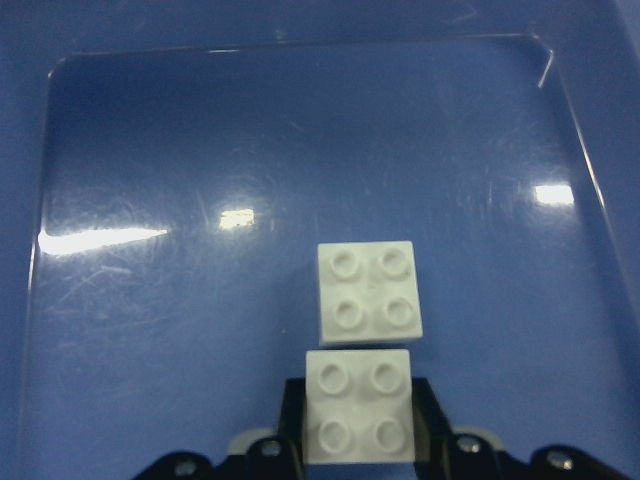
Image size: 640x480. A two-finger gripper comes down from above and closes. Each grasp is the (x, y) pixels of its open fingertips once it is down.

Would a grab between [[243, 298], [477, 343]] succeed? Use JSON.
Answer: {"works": true}

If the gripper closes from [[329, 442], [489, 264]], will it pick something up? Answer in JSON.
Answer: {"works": false, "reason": "slips"}

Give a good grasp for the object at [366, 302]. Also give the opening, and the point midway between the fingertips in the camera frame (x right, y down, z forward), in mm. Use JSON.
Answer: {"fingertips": [[283, 300], [437, 297]], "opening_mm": 55, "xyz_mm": [14, 21, 165]}

